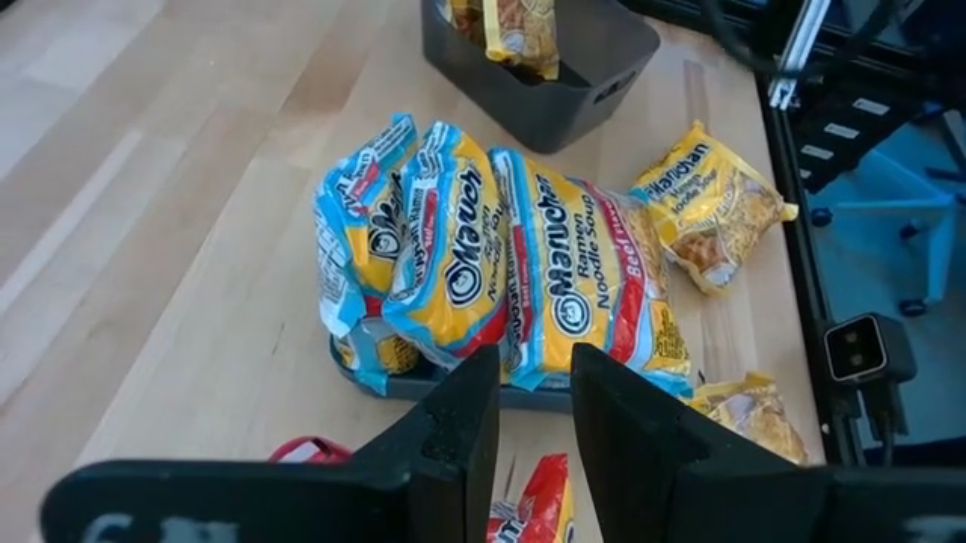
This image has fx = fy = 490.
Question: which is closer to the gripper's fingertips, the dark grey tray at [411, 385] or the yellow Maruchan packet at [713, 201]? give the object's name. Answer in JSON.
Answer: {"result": "dark grey tray"}

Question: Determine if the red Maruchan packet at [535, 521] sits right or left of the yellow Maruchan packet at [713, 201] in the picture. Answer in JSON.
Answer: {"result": "left"}

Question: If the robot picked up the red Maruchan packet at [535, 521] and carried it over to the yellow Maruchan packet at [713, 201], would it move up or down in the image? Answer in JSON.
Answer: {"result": "up"}

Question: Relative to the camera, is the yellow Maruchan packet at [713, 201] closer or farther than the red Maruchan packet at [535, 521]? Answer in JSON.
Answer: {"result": "farther"}

